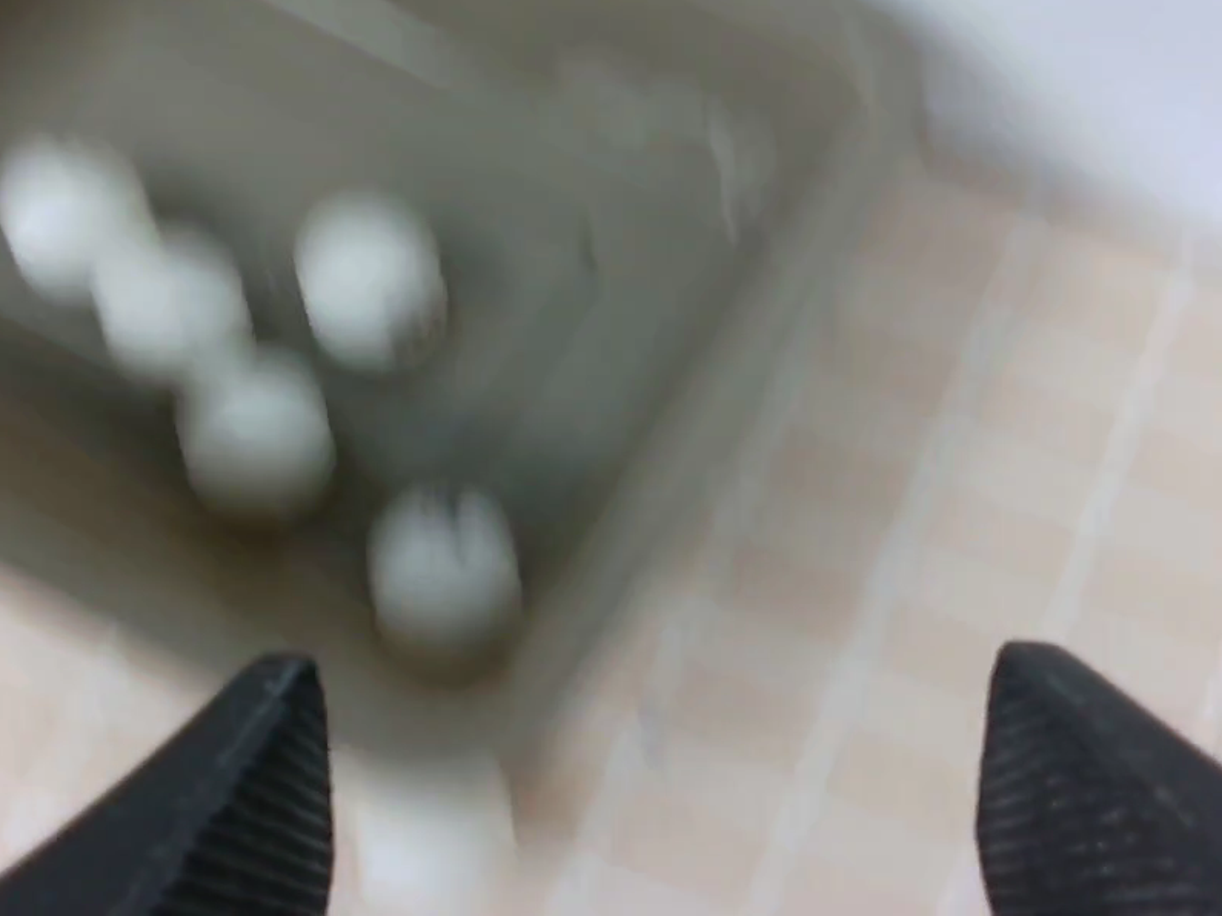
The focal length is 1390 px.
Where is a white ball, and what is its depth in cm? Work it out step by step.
Pixel: (365, 249)
Edge pixels: (355, 193), (387, 369)
Apparent span = sqrt((387 - 355)**2 + (369 - 193)**2) = 179 px
Actual span ~ 5.5 cm
Depth = focal length * actual span / apparent span = 1390 * 5.5 / 179 = 42.7 cm
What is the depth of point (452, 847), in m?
0.373
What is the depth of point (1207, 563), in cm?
38.9
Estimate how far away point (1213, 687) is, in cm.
38.1
